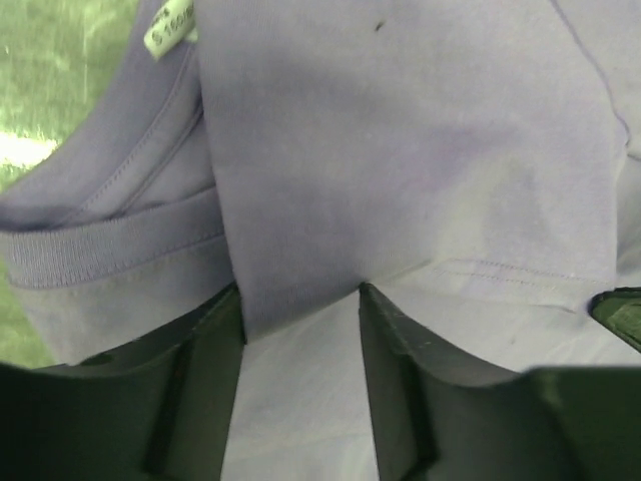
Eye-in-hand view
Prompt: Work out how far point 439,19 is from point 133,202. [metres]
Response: about 0.125 m

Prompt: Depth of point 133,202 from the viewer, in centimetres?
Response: about 13.3 cm

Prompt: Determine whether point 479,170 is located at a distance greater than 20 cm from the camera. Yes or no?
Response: no

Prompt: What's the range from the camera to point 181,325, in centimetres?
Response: about 9.8 cm

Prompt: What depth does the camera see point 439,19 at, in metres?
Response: about 0.138 m

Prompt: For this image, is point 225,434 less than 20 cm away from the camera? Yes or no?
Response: yes

